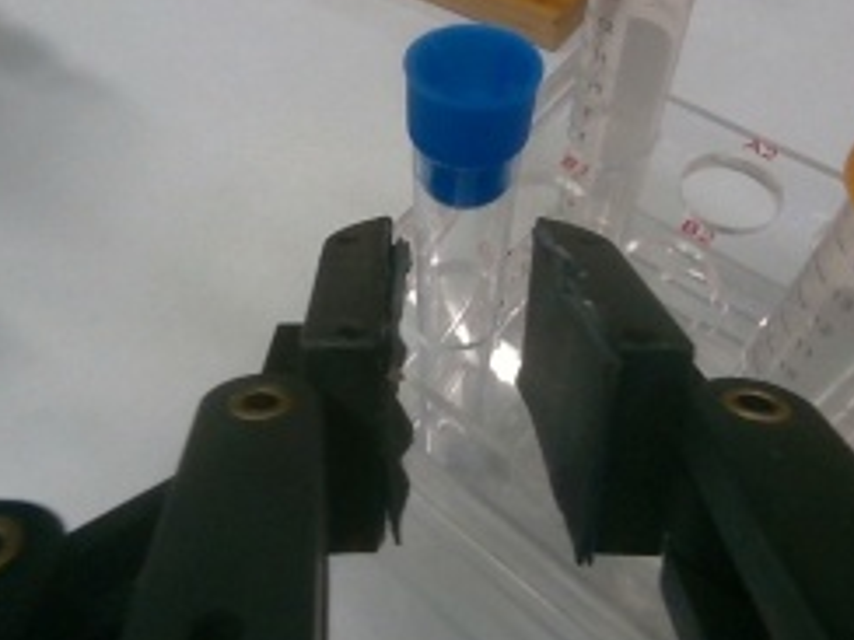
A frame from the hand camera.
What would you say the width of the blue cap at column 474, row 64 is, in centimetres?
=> 1.2 cm
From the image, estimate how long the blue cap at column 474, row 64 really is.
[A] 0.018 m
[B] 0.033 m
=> [A] 0.018 m
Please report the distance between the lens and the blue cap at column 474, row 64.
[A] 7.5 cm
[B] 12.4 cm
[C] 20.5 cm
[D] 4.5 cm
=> [A] 7.5 cm
